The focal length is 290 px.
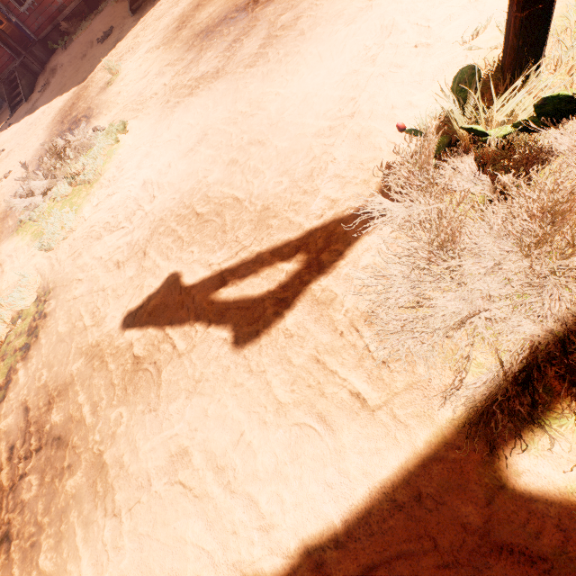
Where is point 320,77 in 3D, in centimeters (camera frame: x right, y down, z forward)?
(33, -210, 288)

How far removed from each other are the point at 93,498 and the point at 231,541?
117 cm

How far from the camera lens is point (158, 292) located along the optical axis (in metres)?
2.59

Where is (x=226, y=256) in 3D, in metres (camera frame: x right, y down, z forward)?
(-0.51, -0.26, 2.37)

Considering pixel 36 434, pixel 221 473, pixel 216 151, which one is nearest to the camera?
pixel 221 473

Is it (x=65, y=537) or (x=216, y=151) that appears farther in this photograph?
(x=216, y=151)

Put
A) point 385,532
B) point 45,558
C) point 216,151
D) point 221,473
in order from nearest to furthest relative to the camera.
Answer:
point 385,532 → point 221,473 → point 45,558 → point 216,151

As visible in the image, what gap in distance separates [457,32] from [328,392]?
2.89 m

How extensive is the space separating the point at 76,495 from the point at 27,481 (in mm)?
657

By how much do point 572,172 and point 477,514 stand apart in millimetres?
1405

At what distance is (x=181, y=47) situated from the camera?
5.53 m

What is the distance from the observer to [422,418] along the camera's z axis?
129cm

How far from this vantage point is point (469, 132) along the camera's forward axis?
1.57m

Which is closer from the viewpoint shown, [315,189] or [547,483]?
[547,483]

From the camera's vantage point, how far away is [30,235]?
4.79 meters

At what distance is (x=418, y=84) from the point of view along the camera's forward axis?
2225mm

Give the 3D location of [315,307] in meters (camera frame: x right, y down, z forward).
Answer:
(0.17, 0.12, 1.80)

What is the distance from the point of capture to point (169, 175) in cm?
347

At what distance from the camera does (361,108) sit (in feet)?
7.77

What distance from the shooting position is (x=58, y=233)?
4117 millimetres

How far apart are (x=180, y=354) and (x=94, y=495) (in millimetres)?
1067

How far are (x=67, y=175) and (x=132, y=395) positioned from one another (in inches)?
175
